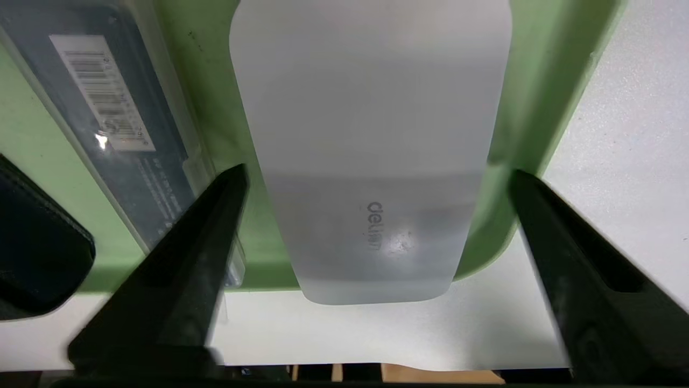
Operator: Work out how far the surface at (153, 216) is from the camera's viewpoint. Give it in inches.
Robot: Maybe 5.0 in.
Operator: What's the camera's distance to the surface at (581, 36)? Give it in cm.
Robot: I'd say 9.7 cm.
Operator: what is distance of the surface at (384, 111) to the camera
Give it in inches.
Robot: Maybe 3.5 in.
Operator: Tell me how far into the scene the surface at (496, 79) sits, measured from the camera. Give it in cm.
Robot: Its depth is about 8.3 cm.
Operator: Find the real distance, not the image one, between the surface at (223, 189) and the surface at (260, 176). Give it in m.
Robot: Roughly 0.026 m in a straight line.
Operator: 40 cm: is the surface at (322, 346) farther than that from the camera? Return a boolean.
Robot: false
